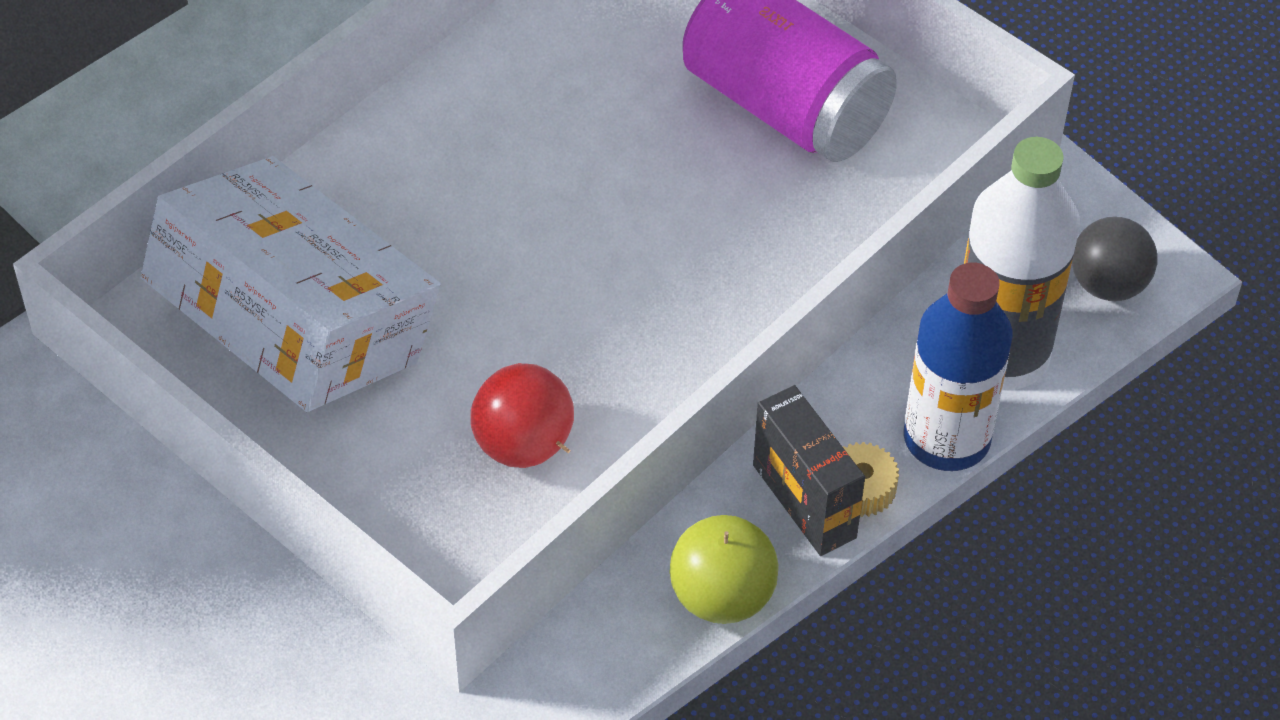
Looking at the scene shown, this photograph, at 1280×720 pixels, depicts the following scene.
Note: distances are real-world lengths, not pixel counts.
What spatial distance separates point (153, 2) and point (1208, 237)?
1562mm

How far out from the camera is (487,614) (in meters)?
1.60

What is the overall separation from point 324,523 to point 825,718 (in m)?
1.15

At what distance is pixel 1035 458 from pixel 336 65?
1220 millimetres

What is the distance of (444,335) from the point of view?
5.878ft

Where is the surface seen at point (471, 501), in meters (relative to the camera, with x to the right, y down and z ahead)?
(-0.107, 0.090, 1.713)

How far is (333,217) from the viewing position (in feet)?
5.79

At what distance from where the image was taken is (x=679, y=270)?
1826 millimetres

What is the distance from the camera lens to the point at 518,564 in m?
1.60

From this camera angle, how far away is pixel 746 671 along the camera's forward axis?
2.71 meters

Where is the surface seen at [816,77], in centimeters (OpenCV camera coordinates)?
(12.0, -19.2, 182.9)

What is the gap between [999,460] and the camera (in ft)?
5.73

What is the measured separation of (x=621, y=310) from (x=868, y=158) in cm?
22.0

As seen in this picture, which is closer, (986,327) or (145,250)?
(986,327)

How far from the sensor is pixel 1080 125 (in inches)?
123.86

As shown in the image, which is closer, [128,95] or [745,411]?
[745,411]
